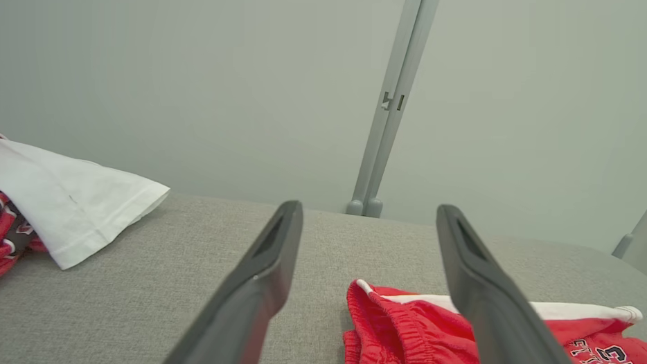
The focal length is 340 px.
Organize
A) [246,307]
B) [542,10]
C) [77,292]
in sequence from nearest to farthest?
[246,307] → [77,292] → [542,10]

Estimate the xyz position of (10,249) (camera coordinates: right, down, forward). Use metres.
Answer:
(-0.222, 0.048, 0.250)

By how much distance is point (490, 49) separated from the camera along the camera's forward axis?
0.686 m

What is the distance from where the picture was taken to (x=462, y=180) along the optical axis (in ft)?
2.664

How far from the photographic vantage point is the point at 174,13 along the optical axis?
0.592 m

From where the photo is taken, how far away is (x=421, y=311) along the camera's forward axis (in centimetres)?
23.2

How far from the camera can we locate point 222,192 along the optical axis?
0.735 metres

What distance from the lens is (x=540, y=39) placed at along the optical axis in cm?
68.7

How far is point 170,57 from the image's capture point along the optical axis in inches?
24.39

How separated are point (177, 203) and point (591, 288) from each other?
0.541m

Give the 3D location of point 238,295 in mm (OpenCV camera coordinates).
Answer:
(-17, 23, 70)

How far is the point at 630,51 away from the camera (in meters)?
0.719

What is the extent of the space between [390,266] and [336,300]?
0.291ft

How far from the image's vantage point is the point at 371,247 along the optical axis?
392 millimetres

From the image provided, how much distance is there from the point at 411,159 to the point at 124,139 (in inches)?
23.09

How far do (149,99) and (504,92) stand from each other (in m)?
0.727

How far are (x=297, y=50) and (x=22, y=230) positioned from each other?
19.52 inches

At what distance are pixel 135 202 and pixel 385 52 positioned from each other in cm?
51.3

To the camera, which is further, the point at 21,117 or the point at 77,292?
the point at 21,117

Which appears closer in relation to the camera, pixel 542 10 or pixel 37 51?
pixel 37 51

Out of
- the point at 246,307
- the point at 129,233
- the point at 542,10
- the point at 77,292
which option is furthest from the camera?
the point at 542,10

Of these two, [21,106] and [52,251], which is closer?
[52,251]

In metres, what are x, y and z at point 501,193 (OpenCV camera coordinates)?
(0.468, 0.029, 0.845)
